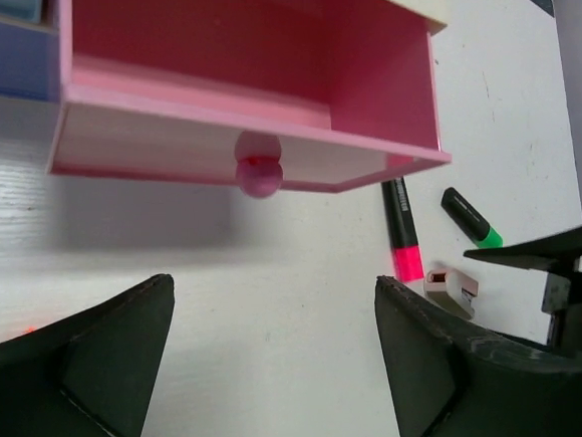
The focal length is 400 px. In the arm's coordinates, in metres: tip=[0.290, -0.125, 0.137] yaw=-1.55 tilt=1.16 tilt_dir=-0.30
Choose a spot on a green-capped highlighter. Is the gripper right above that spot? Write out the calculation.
Green-capped highlighter: at (473, 219)
Going straight down, the gripper lands at: (161, 293)
Error right in the image ≈ 0.341 m
Error up in the image ≈ 0.090 m
Image right, in the arm's axes = (cos(yaw), sin(yaw)) = (cos(-1.55), sin(-1.55)) = (0.021, -1.000)
Image up, in the arm's axes = (-sin(yaw), cos(yaw)) = (1.000, 0.021)
Move = error right * image right + error up * image up = 0.341 * (0.021, -1.000) + 0.090 * (1.000, 0.021) = (0.097, -0.339) m
Goal = tip + move = (0.290, -0.125) + (0.097, -0.339) = (0.387, -0.464) m
Length of the move = sqrt(0.097^2 + (-0.339)^2) = 0.353 m
Lined up (within 0.02 m)? 0.353 >= 0.02, so no
